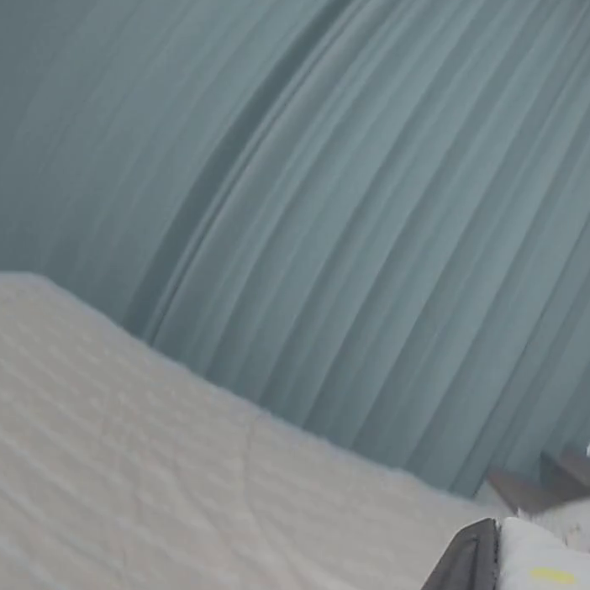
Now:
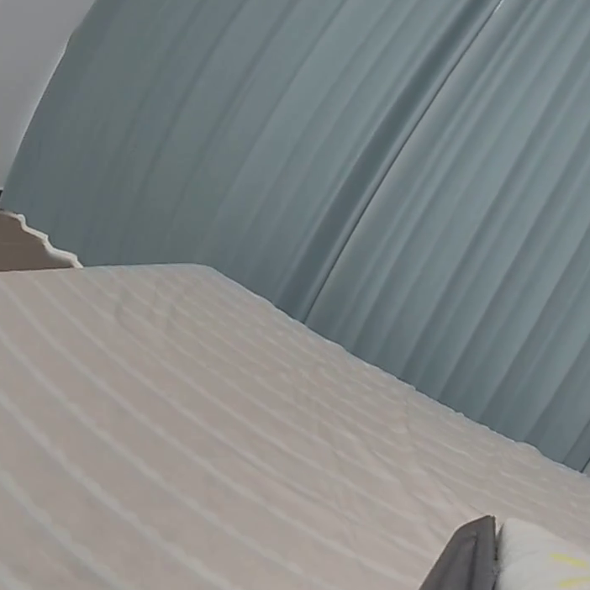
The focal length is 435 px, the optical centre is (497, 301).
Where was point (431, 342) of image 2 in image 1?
[295, 359]
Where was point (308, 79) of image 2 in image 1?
[164, 68]
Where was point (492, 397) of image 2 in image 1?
[365, 419]
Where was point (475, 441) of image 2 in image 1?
[334, 472]
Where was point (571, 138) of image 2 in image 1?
[447, 134]
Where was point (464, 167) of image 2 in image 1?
[329, 165]
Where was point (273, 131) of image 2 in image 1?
[124, 125]
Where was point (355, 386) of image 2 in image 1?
[189, 412]
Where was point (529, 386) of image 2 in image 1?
[406, 405]
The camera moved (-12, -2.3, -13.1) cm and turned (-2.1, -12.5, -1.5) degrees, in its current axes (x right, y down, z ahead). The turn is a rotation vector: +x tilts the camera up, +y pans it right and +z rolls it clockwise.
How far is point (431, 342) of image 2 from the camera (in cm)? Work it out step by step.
Match in image 1: (295, 359)
Lens distortion: too large to triangulate
Estimated depth ≈ 159.4 cm
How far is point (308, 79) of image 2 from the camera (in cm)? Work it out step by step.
Match in image 1: (164, 68)
Lens distortion: too large to triangulate
Estimated depth ≈ 144.5 cm
